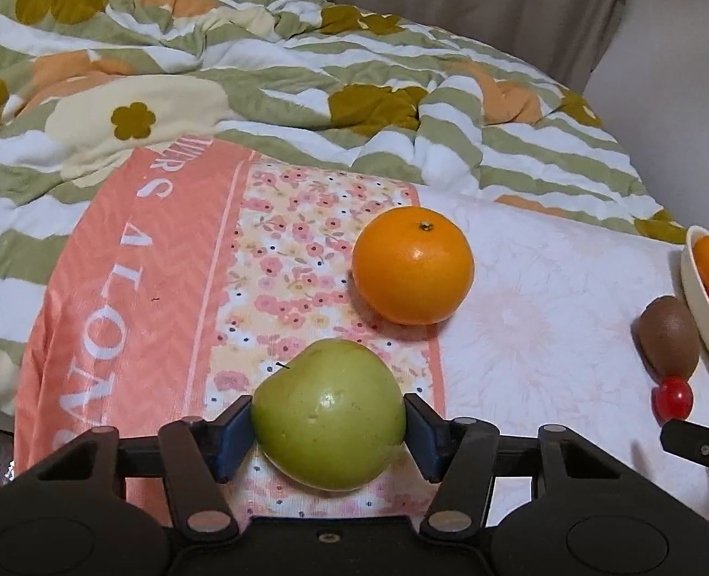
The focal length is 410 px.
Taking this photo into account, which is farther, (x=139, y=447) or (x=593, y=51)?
(x=593, y=51)

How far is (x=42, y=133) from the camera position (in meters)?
0.434

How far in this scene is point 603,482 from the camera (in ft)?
0.216

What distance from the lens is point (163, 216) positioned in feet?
0.656

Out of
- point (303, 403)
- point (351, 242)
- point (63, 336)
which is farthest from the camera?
point (351, 242)

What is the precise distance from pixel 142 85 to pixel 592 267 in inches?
24.46

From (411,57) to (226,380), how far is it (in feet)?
2.914

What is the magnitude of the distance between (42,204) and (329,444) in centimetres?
52.3

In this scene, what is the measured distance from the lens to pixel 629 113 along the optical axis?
0.965 m

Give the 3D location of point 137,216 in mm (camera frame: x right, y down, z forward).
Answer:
(-114, -39, 193)

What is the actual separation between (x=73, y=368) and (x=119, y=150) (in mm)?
459

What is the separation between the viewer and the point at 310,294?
20.3cm

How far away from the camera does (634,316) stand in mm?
257

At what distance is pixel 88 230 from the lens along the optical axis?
0.180 m

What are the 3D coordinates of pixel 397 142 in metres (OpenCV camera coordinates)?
(0.060, -0.201, 0.539)

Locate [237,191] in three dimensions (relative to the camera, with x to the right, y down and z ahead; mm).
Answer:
(-67, -57, 227)

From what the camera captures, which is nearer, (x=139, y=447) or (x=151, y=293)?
(x=139, y=447)

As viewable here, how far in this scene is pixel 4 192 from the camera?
40.7 centimetres

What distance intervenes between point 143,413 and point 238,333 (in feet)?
0.187

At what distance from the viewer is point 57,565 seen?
0.122 ft

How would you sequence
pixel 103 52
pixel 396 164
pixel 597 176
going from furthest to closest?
pixel 597 176
pixel 103 52
pixel 396 164

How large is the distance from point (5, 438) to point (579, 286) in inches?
32.74

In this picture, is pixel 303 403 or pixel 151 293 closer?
pixel 303 403
